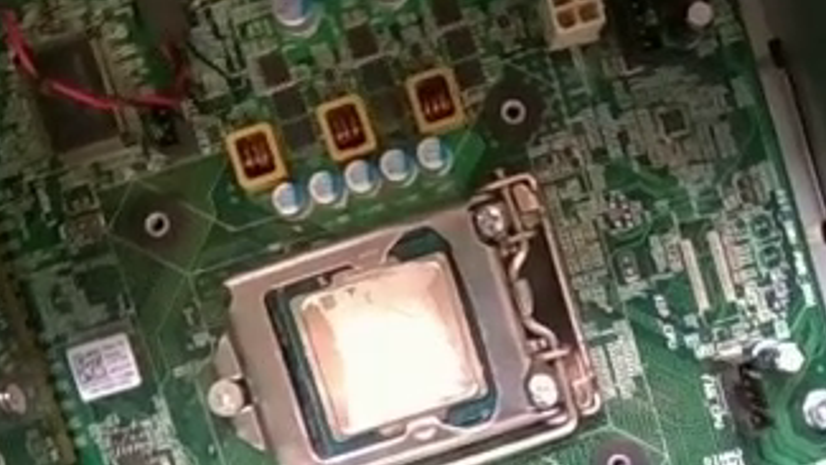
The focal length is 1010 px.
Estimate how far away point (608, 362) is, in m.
0.207
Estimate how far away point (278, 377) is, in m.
0.201
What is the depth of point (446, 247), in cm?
20.0
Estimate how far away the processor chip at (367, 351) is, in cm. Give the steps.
Real size: about 3.2 cm
Edge pixels: (312, 369), (465, 322)
Apparent size = sqrt((465 - 312)^2 + (369 - 322)^2) = 160 px
Depth = focal length * real size / apparent size = 1010 * 3.2 / 160 = 20.2 cm
